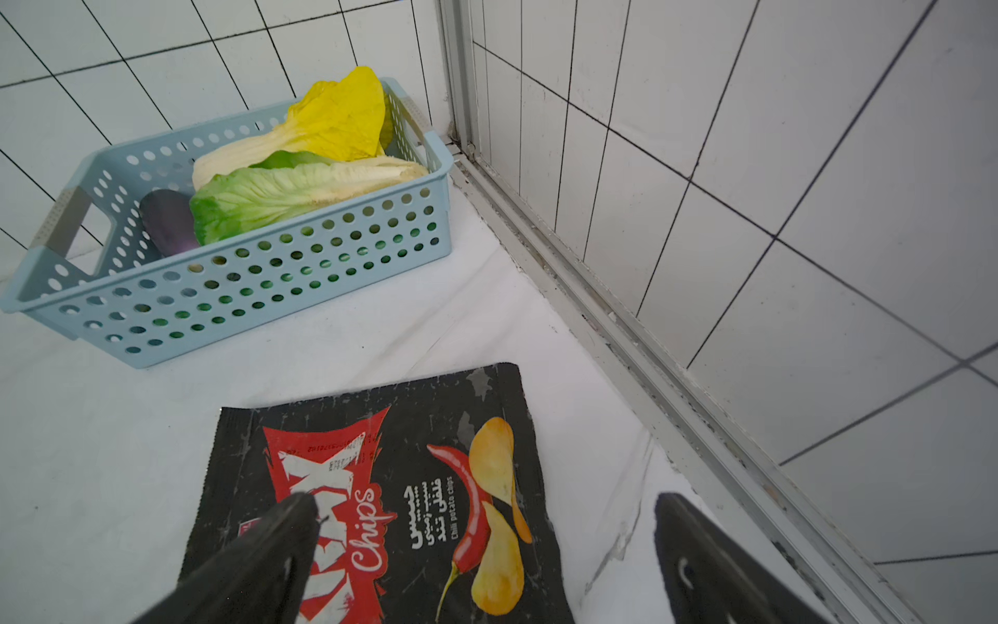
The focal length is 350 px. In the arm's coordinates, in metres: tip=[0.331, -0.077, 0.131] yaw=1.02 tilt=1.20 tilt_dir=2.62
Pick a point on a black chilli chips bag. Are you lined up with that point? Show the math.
Black chilli chips bag: pixel (377, 486)
Going straight down, the gripper lands at: (501, 571)
Error right in the picture ≈ -0.068 m
Error up in the picture ≈ 0.037 m
Picture right, in the arm's axes = (cos(yaw), sin(yaw)) = (cos(1.02), sin(1.02)) = (0.523, 0.852)
Picture up, in the arm's axes = (-sin(yaw), cos(yaw)) = (-0.852, 0.523)
Move = error right × picture right + error up × picture up = -0.068 × (0.523, 0.852) + 0.037 × (-0.852, 0.523) = (-0.067, -0.039) m
Target = tip + move = (0.331, -0.077) + (-0.067, -0.039) = (0.264, -0.116) m
Distance to move = √((-0.067)² + (-0.039)²) = 0.078 m
Lined up (within 0.02 m)? 0.078 ≥ 0.02, so no
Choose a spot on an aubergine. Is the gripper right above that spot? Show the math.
Aubergine: pixel (168, 221)
Going straight down, the gripper lands at: (501, 571)
Error right in the picture ≈ -0.293 m
Error up in the picture ≈ 0.237 m
Picture right, in the arm's axes = (cos(yaw), sin(yaw)) = (cos(1.02), sin(1.02)) = (0.523, 0.852)
Picture up, in the arm's axes = (-sin(yaw), cos(yaw)) = (-0.852, 0.523)
Move = error right × picture right + error up × picture up = -0.293 × (0.523, 0.852) + 0.237 × (-0.852, 0.523) = (-0.355, -0.126) m
Target = tip + move = (0.331, -0.077) + (-0.355, -0.126) = (-0.024, -0.203) m
Distance to move = √((-0.355)² + (-0.126)²) = 0.377 m
Lined up (within 0.02 m)? 0.377 ≥ 0.02, so no
